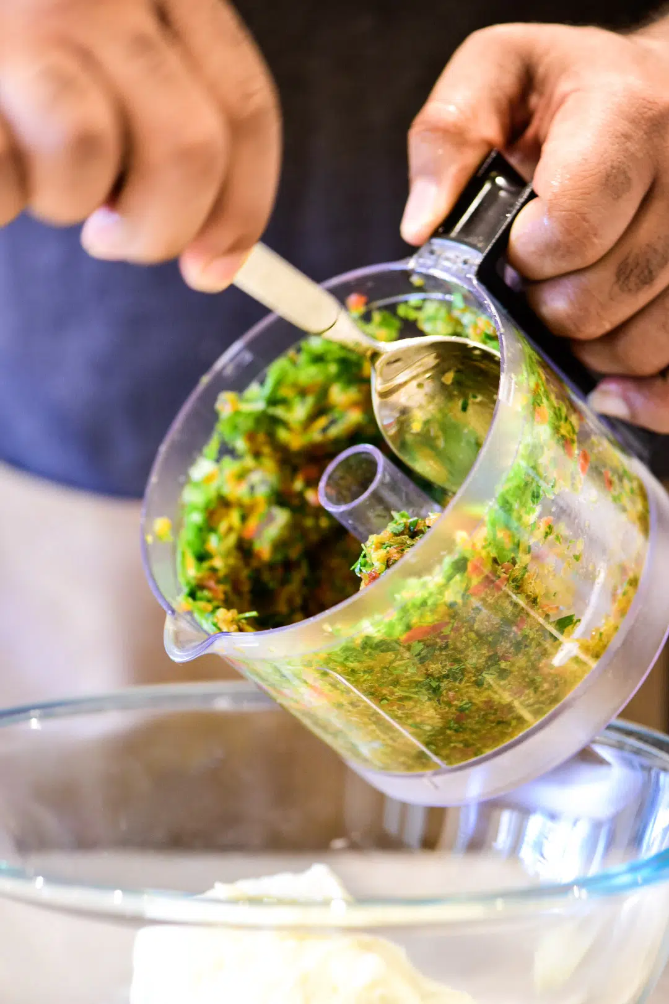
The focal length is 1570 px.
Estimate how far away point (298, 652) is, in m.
0.393
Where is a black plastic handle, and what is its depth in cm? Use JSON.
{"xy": [494, 274], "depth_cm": 44.1}
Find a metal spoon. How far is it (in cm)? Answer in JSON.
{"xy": [403, 372], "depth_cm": 45.2}
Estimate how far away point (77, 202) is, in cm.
34.2
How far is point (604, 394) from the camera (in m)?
0.470
